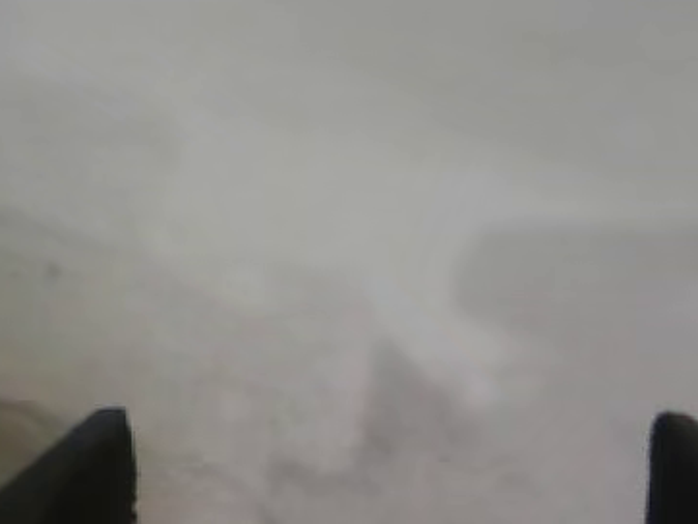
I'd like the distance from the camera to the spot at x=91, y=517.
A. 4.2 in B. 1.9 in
A. 4.2 in

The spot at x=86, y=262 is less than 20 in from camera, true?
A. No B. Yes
B. Yes

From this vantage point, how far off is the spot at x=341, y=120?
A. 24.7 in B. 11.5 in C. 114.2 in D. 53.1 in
B. 11.5 in

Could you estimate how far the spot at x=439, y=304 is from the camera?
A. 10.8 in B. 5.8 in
A. 10.8 in

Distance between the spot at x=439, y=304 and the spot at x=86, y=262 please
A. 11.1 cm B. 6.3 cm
A. 11.1 cm

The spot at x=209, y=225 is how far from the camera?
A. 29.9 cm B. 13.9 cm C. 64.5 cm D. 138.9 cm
A. 29.9 cm

